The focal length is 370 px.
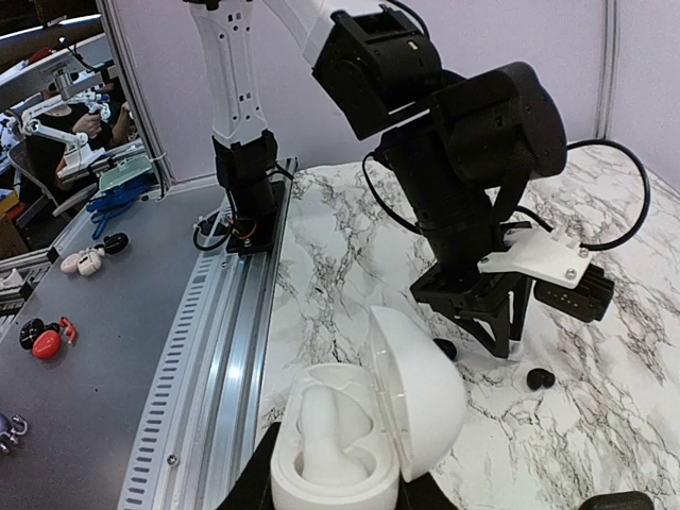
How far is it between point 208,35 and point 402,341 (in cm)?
40.7

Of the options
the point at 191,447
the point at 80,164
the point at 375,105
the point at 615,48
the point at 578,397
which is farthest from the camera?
the point at 80,164

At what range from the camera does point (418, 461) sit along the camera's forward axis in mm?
63

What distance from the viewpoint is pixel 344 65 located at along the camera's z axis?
0.718 feet

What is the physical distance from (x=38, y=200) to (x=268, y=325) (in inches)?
138.31

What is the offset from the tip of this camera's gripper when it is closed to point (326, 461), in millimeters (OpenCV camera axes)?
(-2, -12, -31)

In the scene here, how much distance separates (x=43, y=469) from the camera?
0.856 ft

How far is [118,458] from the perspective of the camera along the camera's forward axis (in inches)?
10.88

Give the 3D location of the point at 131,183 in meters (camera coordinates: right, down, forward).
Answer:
(-0.465, -0.162, 0.758)

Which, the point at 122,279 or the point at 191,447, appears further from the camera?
the point at 122,279

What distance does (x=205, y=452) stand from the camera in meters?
0.28

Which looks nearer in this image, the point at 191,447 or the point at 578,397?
the point at 578,397

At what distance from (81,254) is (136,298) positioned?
21.1cm

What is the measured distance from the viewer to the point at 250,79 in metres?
0.40

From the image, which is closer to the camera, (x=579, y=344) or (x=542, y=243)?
(x=542, y=243)

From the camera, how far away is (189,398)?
1.073 feet

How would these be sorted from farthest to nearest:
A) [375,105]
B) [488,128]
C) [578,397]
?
[578,397]
[375,105]
[488,128]

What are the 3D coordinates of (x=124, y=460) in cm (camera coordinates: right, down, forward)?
(-19.8, 19.9, 27.4)

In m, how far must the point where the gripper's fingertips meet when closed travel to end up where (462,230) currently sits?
0.19

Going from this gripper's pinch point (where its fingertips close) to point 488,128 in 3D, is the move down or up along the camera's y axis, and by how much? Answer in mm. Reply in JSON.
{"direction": "up", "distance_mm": 122}

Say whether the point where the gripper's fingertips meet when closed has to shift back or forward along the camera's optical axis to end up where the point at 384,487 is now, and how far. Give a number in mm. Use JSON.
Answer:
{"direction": "back", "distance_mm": 37}

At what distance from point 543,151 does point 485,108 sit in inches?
1.61

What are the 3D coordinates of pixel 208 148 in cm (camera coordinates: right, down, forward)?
(-25.8, -22.1, 72.4)

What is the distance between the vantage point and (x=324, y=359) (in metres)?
0.34

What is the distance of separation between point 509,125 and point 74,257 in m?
0.69

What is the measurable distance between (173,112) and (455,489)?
0.77 metres

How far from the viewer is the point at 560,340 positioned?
303mm
